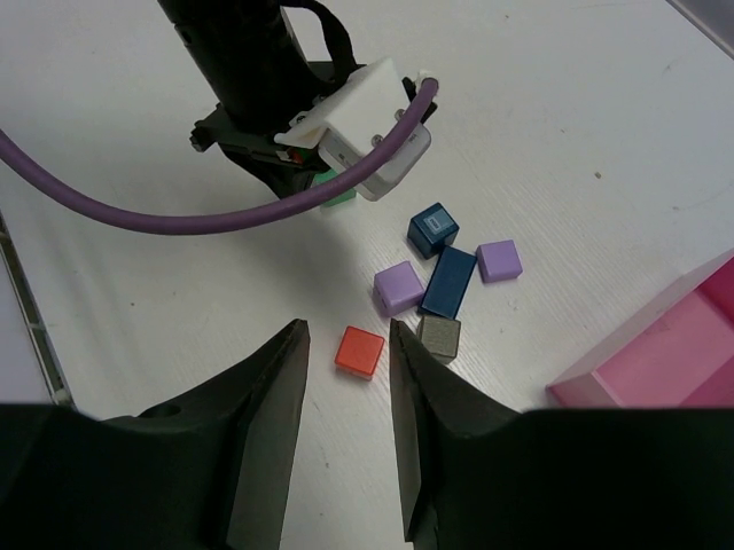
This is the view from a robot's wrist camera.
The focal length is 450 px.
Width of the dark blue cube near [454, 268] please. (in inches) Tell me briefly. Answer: Measured across, the dark blue cube near [454, 268] comes to 1 in.
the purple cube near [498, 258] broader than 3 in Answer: no
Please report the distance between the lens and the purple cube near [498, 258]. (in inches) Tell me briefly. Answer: From the viewpoint of this photo, the purple cube near [498, 258] is 14 in away.
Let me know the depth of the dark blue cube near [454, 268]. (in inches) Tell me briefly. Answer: Measured from the camera, the dark blue cube near [454, 268] is 14 in away.
